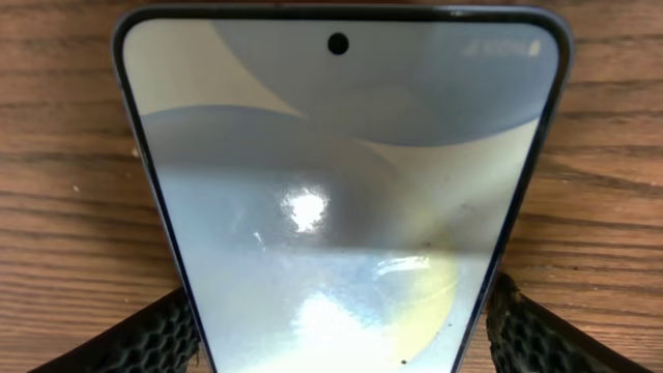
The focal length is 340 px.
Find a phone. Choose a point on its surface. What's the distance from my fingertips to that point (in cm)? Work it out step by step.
Where the fingertips would meet: pixel (329, 306), depth ≈ 9.5 cm
Phone: pixel (342, 123), depth ≈ 6.6 cm
Ahead = object depth - fingertip depth = 6.6 - 9.5 = -2.9 cm
Right of the fingertips ≈ 0.3 cm
Down from the fingertips ≈ -4.6 cm
Total distance = √(ahead² + right² + down²) = √((-2.9)² + 0.3² + (-4.6)²) = 5.4 cm
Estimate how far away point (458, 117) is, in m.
0.07
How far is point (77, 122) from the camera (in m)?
0.07
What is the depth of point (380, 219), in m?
0.08
